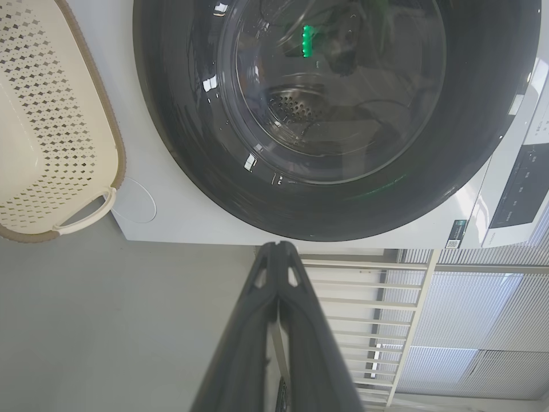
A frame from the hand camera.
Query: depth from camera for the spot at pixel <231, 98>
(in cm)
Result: 42.5
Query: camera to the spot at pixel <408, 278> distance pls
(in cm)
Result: 162.1
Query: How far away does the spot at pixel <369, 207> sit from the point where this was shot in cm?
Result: 42.8
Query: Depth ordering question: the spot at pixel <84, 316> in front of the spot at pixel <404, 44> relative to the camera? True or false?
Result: False.
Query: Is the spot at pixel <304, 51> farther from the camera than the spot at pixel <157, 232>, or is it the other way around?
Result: spot at pixel <157, 232>
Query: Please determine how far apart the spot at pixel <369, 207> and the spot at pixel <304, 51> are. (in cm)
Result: 24.7
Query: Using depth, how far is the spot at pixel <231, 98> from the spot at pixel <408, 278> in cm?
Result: 158.5
